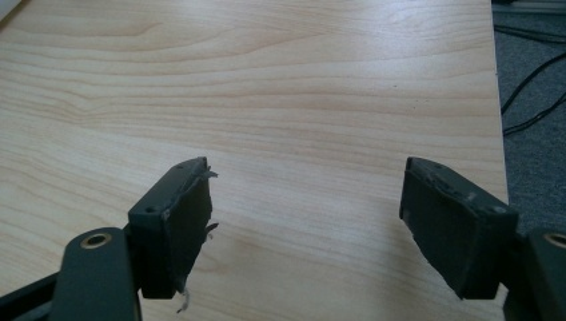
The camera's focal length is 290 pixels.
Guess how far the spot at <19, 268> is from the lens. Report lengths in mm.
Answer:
Around 124 mm
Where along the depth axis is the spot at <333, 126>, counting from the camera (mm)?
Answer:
Around 138 mm
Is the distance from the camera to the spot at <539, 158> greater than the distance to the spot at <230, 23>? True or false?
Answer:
True
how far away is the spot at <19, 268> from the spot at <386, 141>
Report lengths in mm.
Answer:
Around 170 mm
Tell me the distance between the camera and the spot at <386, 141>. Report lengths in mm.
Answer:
Around 131 mm
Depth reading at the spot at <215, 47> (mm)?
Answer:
Around 175 mm
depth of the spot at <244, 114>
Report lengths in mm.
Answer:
Around 148 mm
